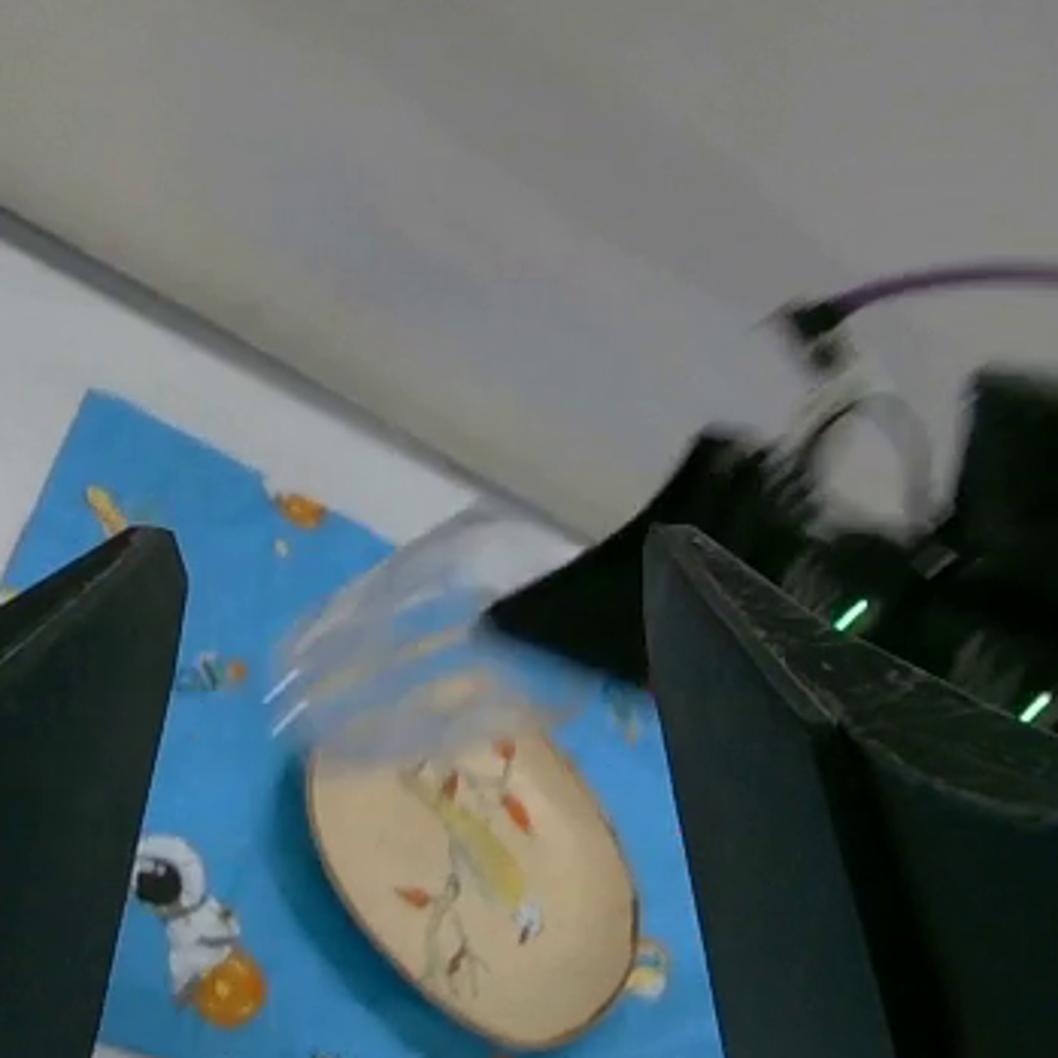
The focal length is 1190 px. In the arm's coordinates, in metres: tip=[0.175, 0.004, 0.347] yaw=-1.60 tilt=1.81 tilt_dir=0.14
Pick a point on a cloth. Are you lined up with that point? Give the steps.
Cloth: pixel (244, 968)
Where the gripper would land if it went straight down: below the image
Offset right in the image ≈ 0.136 m
Offset up in the image ≈ 0.161 m
Image right, in the arm's axes = (cos(yaw), sin(yaw)) = (cos(-1.60), sin(-1.60)) = (-0.029, -1.000)
Image up, in the arm's axes = (-sin(yaw), cos(yaw)) = (1.000, -0.029)
Move = offset right * image right + offset up * image up = 0.136 * (-0.029, -1.000) + 0.161 * (1.000, -0.029) = (0.157, -0.141) m
Target = tip + move = (0.175, 0.004) + (0.157, -0.141) = (0.332, -0.137) m
Distance to move = sqrt(0.157^2 + (-0.141)^2) = 0.211 m
Lined up (within 0.02 m)? 0.211 >= 0.02, so no
